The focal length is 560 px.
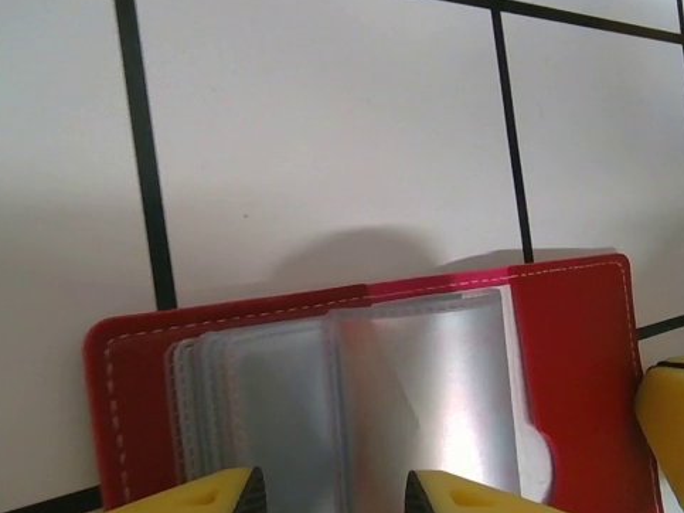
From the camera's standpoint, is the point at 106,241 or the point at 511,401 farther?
the point at 511,401

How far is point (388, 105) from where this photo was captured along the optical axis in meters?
0.134

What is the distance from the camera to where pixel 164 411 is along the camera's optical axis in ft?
0.319

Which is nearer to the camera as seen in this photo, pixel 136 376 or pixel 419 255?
pixel 136 376

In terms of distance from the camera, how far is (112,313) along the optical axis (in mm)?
97

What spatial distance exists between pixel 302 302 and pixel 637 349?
12.0 centimetres

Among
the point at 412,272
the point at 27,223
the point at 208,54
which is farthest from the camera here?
the point at 412,272

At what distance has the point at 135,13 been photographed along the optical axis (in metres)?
0.105

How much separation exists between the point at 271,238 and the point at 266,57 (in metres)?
0.038

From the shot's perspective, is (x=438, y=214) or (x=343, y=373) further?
(x=438, y=214)

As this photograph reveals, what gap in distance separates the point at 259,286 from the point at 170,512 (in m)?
0.050

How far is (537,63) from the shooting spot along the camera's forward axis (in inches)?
6.50

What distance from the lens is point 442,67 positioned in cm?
14.5

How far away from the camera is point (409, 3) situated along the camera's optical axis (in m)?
0.141

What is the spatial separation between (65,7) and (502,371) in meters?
0.118

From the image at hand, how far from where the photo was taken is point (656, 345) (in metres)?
0.185

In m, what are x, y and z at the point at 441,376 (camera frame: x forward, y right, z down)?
(0.123, 0.022, 0.027)

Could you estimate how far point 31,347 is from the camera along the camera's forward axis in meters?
0.089

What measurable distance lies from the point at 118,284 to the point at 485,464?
90 millimetres

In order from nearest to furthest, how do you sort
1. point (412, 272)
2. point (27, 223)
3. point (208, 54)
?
point (27, 223)
point (208, 54)
point (412, 272)

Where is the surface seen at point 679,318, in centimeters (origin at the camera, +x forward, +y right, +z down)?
(19.4, 11.6, 2.1)

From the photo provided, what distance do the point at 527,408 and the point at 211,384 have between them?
0.288 ft

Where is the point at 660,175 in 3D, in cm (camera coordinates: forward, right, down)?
(19.5, 10.9, -2.8)
